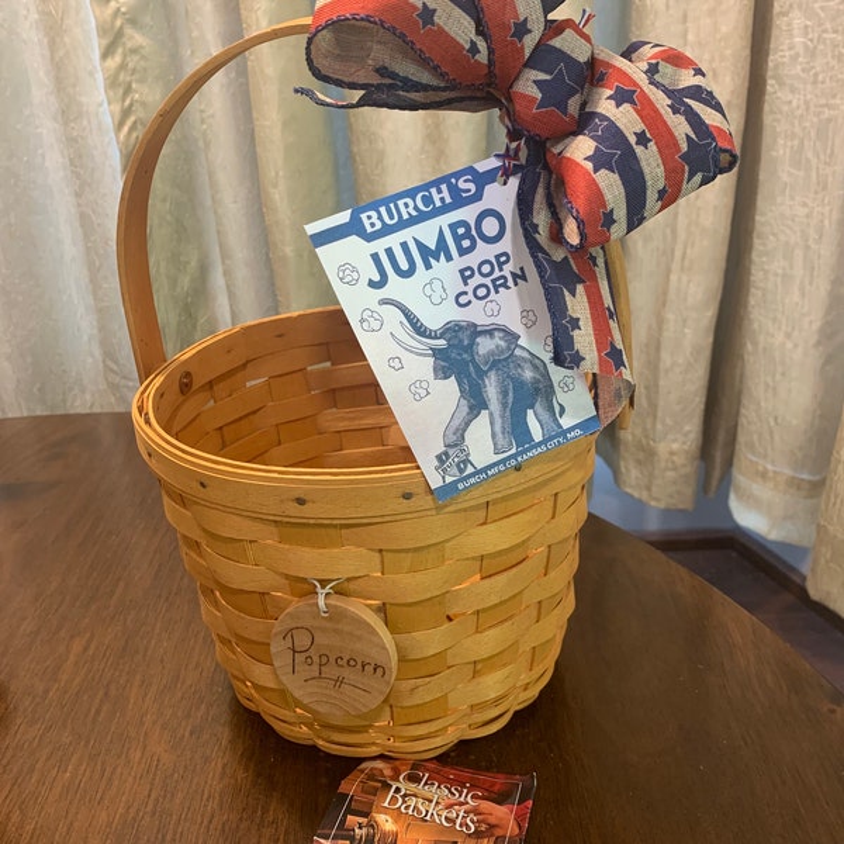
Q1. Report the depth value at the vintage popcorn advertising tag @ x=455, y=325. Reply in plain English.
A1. Roughly 58.5 cm from the viewpoint.

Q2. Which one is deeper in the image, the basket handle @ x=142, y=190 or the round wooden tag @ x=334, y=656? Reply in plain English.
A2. I think the basket handle.

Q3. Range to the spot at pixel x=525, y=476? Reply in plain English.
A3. About 58.3 cm.

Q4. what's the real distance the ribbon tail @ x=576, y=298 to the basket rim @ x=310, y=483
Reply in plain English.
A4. Roughly 14.6 cm.

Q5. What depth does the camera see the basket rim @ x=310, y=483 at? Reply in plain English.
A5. 55.7 cm or so.

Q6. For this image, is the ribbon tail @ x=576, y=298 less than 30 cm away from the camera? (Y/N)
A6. N

